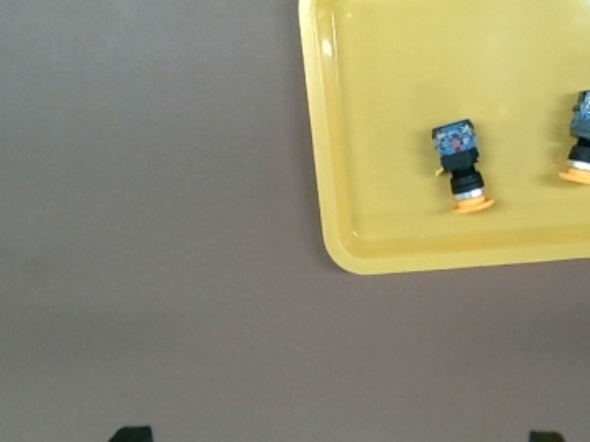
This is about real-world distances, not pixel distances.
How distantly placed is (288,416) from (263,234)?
0.18 metres

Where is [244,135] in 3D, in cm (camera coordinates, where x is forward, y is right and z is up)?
(58.3, -4.4, 7.7)

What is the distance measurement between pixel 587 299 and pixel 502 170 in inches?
5.73

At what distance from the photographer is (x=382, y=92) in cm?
55.5

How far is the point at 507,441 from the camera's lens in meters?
0.59

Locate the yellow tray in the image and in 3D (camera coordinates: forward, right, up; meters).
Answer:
[385, 81], at (0.552, 0.080, 0.123)

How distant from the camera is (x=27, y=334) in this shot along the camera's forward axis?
0.66m

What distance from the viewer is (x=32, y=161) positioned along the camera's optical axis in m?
0.62

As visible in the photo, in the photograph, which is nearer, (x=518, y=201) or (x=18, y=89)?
(x=518, y=201)

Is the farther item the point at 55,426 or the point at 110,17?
the point at 55,426

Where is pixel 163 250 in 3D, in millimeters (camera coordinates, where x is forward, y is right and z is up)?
(617, -120, -27)

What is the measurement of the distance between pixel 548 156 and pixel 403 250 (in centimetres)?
15.4

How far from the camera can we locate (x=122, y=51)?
58.7 centimetres

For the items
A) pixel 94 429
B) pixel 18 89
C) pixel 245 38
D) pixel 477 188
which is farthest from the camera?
pixel 94 429

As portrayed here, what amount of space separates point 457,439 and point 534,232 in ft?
0.71

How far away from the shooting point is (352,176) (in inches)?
22.59

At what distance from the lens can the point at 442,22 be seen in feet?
1.75

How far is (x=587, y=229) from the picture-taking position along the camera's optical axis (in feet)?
1.77
